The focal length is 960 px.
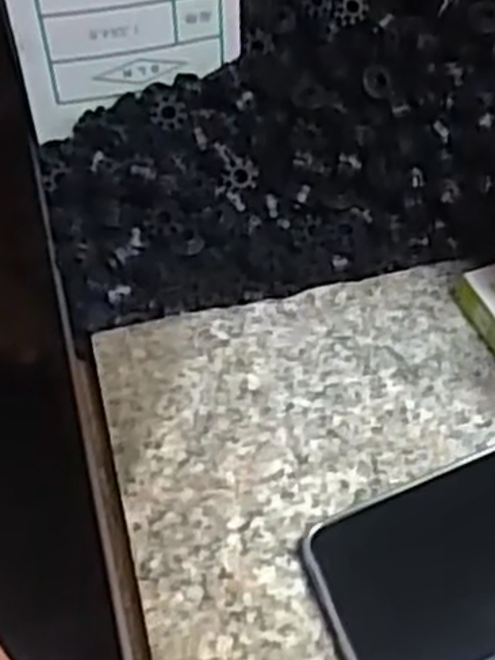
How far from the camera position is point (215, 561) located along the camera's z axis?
1.160 feet

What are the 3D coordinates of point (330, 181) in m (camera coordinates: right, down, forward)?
(0.042, -0.074, 0.475)

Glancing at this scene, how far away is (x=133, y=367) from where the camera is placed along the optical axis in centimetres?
41.6

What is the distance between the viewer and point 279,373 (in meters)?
0.411

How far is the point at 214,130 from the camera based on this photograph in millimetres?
495

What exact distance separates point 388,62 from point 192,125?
0.352 ft

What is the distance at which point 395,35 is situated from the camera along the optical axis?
499 millimetres

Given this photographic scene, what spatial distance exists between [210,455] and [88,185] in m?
0.169

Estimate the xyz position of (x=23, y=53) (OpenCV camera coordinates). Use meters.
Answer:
(-0.111, -0.139, 0.489)

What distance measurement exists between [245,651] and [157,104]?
287 millimetres

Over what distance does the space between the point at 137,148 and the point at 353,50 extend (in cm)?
13.2

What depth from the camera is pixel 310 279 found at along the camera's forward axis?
44.9cm

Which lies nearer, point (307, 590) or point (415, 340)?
point (307, 590)

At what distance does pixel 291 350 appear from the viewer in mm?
417

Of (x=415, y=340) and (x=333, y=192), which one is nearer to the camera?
(x=415, y=340)

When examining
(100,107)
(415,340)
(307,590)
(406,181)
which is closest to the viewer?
(307,590)

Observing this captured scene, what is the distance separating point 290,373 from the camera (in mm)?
410

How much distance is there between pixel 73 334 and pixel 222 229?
0.090 metres

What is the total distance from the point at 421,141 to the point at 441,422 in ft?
0.498

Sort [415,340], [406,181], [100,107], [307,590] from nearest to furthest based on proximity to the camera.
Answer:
[307,590], [415,340], [406,181], [100,107]

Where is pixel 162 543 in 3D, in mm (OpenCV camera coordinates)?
(-31, 79, 360)

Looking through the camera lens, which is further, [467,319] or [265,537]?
[467,319]

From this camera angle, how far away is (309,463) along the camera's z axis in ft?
1.248
